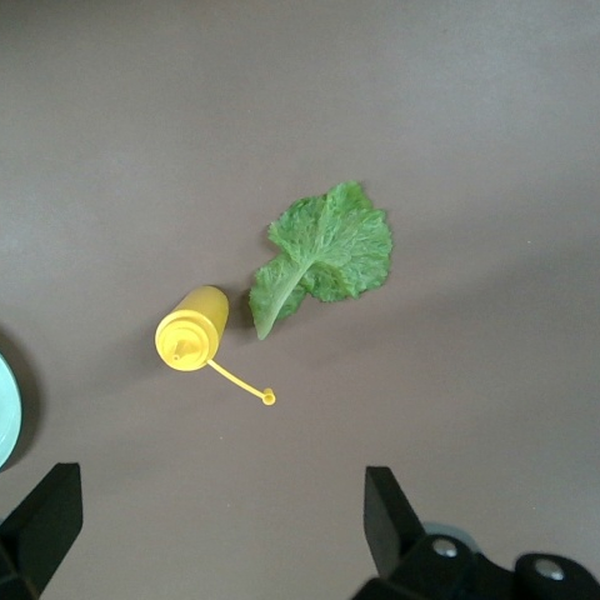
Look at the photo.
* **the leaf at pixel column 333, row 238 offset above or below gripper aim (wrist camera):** 85mm up
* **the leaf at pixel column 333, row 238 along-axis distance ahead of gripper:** 318mm
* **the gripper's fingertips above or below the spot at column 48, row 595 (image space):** above
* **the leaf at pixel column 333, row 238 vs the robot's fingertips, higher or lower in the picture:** higher
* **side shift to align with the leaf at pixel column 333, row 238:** 85mm right
